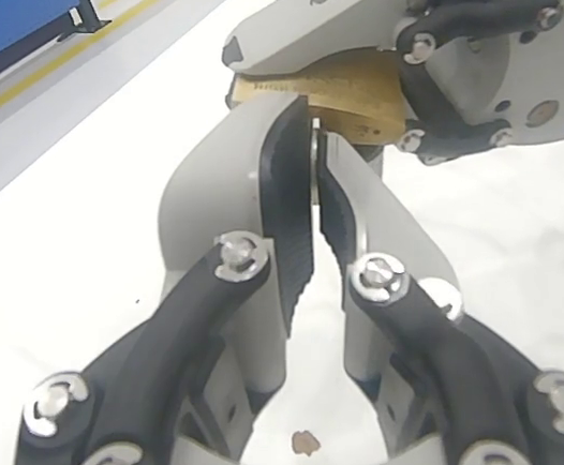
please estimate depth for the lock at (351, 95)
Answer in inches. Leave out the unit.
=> 5.0
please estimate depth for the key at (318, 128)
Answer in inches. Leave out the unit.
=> 5.0
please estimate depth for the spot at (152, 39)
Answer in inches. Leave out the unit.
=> 88.9
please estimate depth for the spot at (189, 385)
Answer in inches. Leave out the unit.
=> 3.2
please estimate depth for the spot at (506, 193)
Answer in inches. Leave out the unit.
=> 13.5
